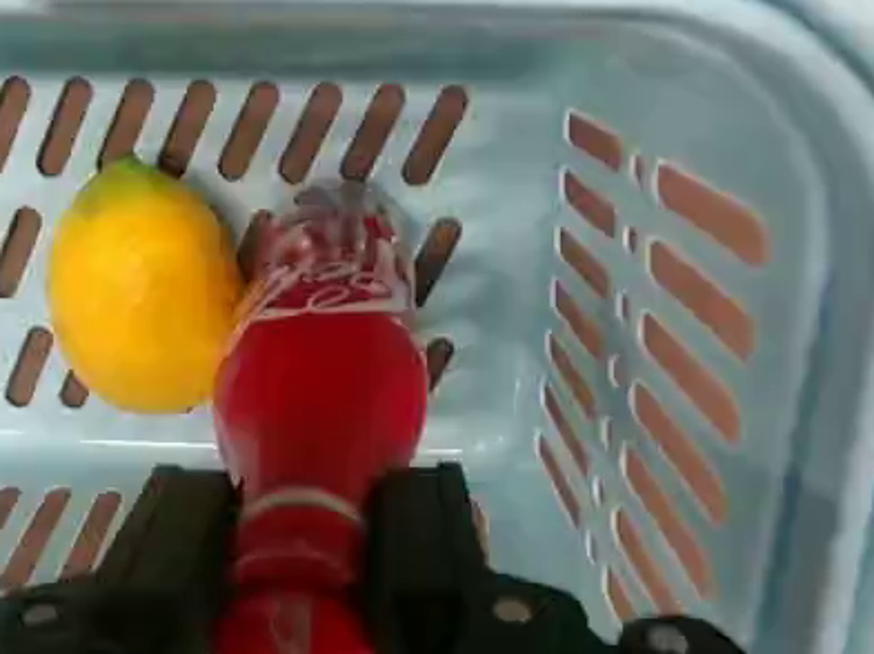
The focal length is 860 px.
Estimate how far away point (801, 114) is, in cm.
13.2
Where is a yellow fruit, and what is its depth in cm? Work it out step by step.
Pixel: (141, 285)
Edge pixels: (102, 400), (179, 181)
Size in pixels = √((179 − 102)² + (400 − 181)²) = 232 px
Real size ≈ 7.5 cm
Distance = focal length × real size ÷ size in pixels = 860 × 7.5 ÷ 232 = 27.8 cm
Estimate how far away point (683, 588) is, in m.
0.196
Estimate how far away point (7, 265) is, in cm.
32.1
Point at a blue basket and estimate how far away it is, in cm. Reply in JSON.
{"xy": [735, 25], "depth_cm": 11.9}
